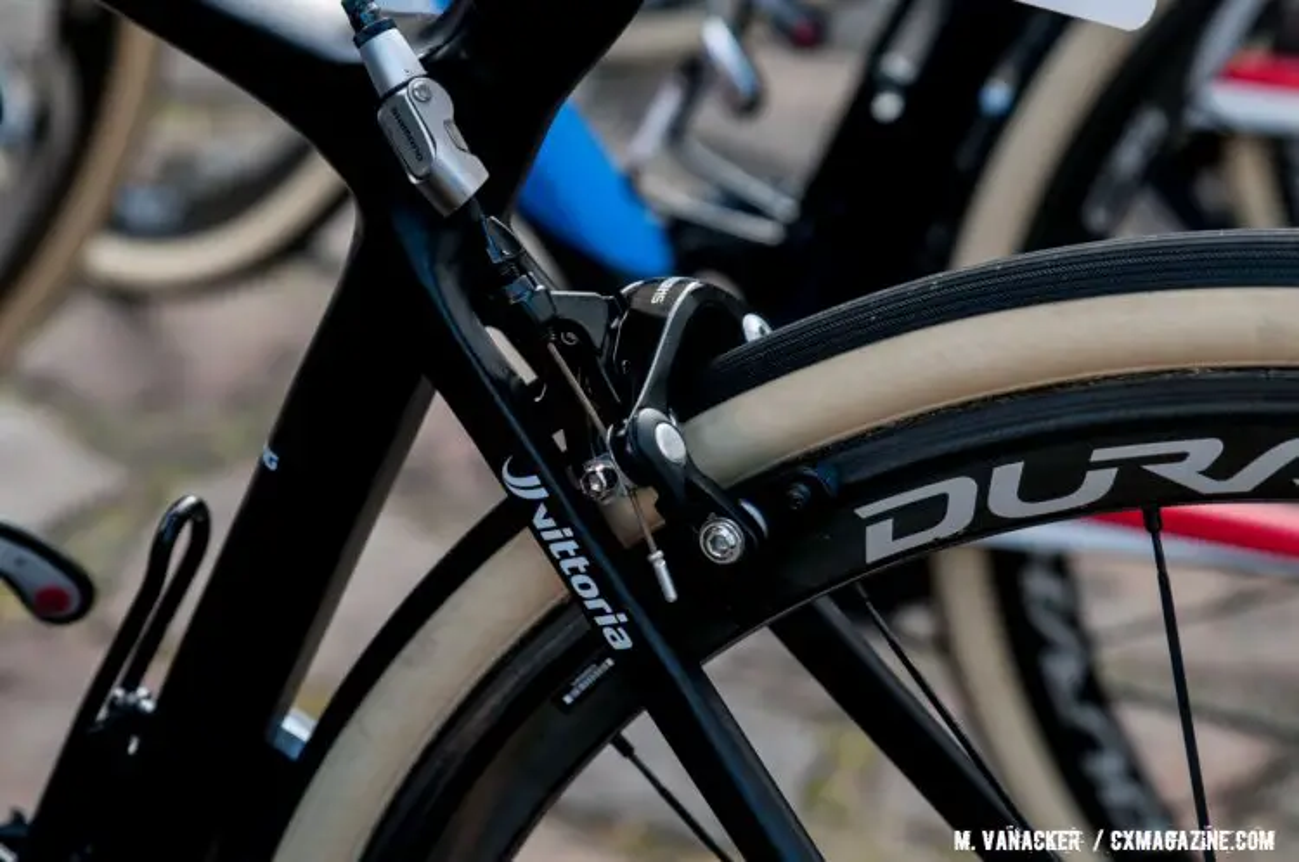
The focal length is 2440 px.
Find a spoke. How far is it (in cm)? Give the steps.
Position in the image: (937, 705)
Opposite edges: (856, 585), (1026, 828)
Size in the image = √((1026 - 856)² + (828 - 585)²) = 297 px
True size ≈ 7.0 cm
Distance = focal length × true size / size in the image = 2440 × 7.0 / 297 = 57.5 cm
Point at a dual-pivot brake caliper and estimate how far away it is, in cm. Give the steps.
Position in the image: (639, 392)
Opposite edges: (497, 222), (730, 565)
Size in the image = √((730 - 497)² + (565 - 222)²) = 415 px
True size ≈ 9.1 cm
Distance = focal length × true size / size in the image = 2440 × 9.1 / 415 = 53.5 cm
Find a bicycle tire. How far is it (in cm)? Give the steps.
Position in the image: (224, 238)
Opposite edges: (96, 283), (345, 186)
Size in the image = √((345 - 96)² + (283 - 186)²) = 267 px
True size ≈ 14.7 cm
Distance = focal length × true size / size in the image = 2440 × 14.7 / 267 = 134.3 cm
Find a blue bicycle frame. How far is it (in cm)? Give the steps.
Position in the image: (593, 203)
Opposite edges: (544, 142), (653, 276)
Size in the image = √((653 - 544)² + (276 - 142)²) = 173 px
True size ≈ 6.7 cm
Distance = focal length × true size / size in the image = 2440 × 6.7 / 173 = 94.5 cm
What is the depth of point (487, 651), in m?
0.568
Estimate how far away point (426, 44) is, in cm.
54.8
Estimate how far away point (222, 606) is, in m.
0.601
